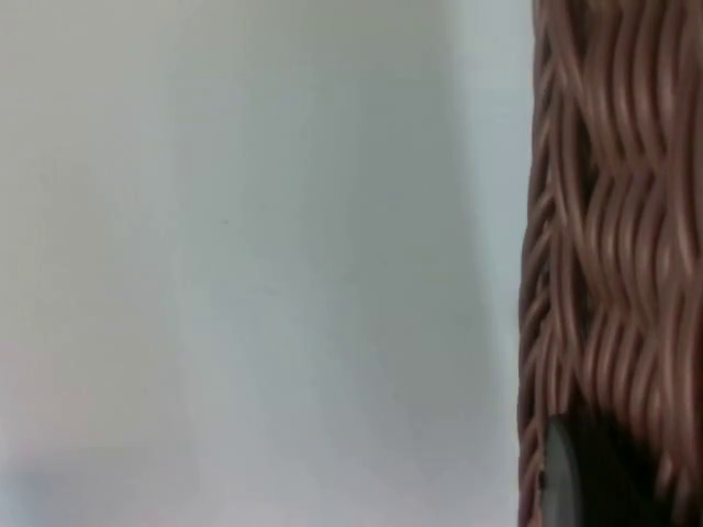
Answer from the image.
**Range to the spot at <163, 379>?
Options: 126 millimetres | 250 millimetres**
250 millimetres

**The spot at <331, 56> vs the spot at <509, 133>, which is nearer the lens?
Options: the spot at <331, 56> | the spot at <509, 133>**
the spot at <331, 56>

**Pick the nearer of the spot at <60, 290> and the spot at <413, 166>.
Options: the spot at <60, 290> | the spot at <413, 166>**
the spot at <60, 290>

**Is the spot at <376, 303> nearer to the point the photo was taken from than the spot at <153, 401>?
Options: No | Yes**
No

**Using depth, how far is the spot at <413, 166> from the spot at <163, 379>?
Options: 144 millimetres | 215 millimetres | 319 millimetres | 475 millimetres**
144 millimetres

**From the spot at <153, 401>, how far is the spot at <60, 290>?
Options: 11 millimetres | 51 millimetres | 24 millimetres | 109 millimetres**
51 millimetres

